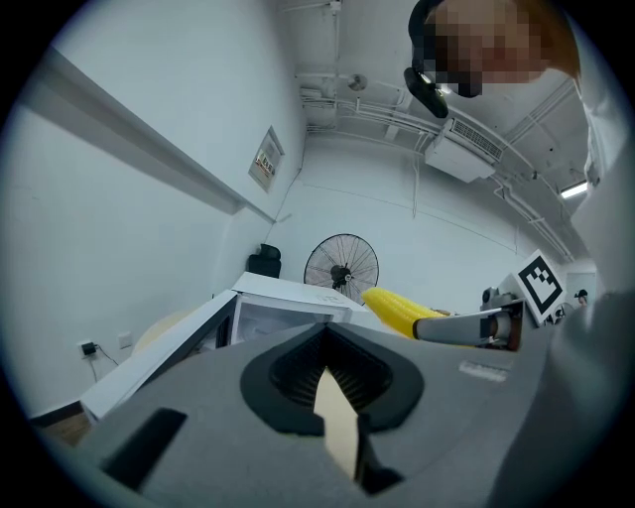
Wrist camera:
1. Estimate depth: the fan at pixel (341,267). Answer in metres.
1.40 m
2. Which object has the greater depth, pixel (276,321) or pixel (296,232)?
Pixel (296,232)
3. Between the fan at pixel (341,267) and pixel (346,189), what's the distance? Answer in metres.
1.14 m
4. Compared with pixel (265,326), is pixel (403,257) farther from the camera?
Yep
